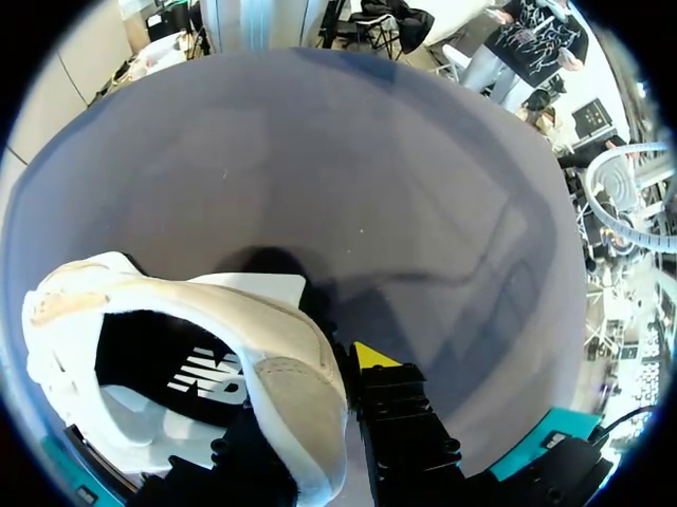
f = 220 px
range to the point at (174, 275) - 13.5 centimetres
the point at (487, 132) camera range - 24.7 centimetres
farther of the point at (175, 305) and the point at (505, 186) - the point at (505, 186)
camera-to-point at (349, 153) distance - 18.2 centimetres
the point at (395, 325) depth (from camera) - 16.5 centimetres
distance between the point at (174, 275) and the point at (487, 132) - 42.5 centimetres
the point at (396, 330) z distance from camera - 16.5 centimetres
